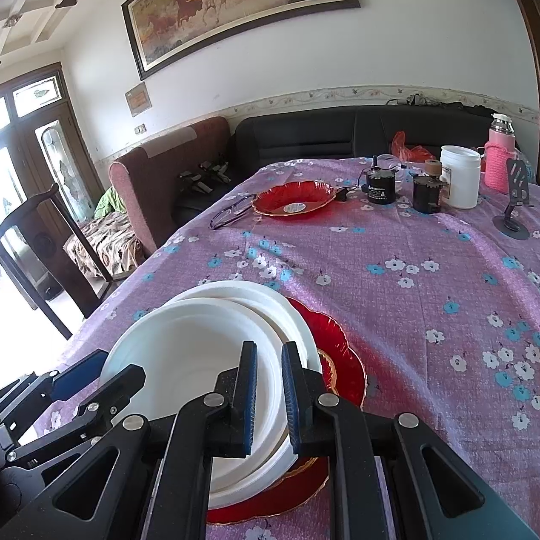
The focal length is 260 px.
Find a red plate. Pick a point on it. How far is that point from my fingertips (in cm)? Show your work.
Where the fingertips would meet: pixel (267, 352), depth ≈ 12.9 cm
Red plate: pixel (291, 198), depth ≈ 53.5 cm
Ahead = object depth - fingertip depth = 53.5 - 12.9 = 40.6 cm
Right of the fingertips ≈ 5.6 cm
Down from the fingertips ≈ -21.0 cm
Distance = √(ahead² + right² + down²) = √(40.6² + 5.6² + (-21.0)²) = 46.1 cm
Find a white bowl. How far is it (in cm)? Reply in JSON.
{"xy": [185, 343], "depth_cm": 18.4}
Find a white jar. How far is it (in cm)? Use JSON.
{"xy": [459, 162], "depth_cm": 33.3}
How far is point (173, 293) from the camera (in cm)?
36.8
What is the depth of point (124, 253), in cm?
158.3
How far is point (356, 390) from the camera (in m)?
0.168
